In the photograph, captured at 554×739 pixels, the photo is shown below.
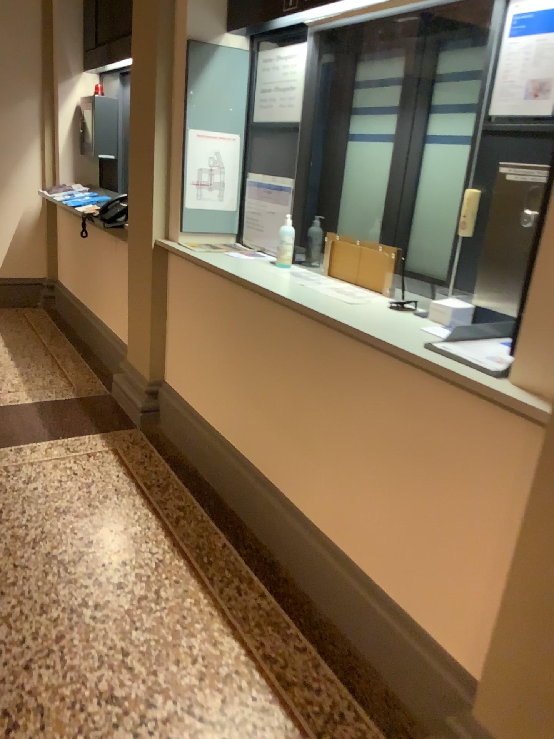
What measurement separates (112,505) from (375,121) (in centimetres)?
189

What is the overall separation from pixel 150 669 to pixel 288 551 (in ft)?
2.08

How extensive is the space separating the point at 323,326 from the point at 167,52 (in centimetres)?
176

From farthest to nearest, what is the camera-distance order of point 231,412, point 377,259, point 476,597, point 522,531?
point 231,412 > point 377,259 > point 476,597 > point 522,531

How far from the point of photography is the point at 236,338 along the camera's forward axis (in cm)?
252

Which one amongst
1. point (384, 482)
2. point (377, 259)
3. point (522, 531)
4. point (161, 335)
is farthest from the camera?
point (161, 335)

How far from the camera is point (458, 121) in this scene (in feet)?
6.81

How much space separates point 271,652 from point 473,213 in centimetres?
145

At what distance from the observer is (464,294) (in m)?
1.89

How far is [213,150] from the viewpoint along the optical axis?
9.56ft

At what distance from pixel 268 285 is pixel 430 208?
651 mm

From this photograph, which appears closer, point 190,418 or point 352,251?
point 352,251

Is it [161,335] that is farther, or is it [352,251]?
[161,335]

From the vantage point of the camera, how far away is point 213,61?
278 cm

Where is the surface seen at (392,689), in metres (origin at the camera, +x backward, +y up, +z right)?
(-1.75, -0.94, 0.33)

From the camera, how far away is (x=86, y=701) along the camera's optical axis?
5.36ft

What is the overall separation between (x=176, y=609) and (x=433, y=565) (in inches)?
34.3

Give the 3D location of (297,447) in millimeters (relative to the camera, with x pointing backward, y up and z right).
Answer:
(-2184, -308, 76)

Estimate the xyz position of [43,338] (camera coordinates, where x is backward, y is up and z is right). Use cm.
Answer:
(-463, 18, -177)

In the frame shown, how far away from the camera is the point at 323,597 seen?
201cm

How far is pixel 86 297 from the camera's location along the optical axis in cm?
472

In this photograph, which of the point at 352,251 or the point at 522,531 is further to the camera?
the point at 352,251

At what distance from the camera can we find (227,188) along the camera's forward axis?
2992mm
